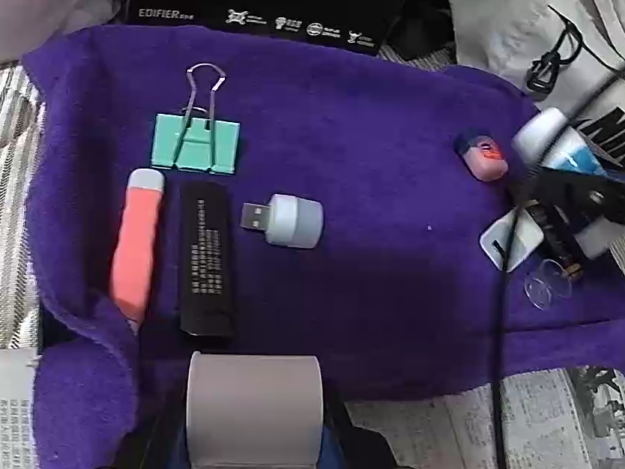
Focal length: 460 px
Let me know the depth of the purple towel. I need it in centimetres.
21
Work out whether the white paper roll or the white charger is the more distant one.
white charger
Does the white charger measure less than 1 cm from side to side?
No.
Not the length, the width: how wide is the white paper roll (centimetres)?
3
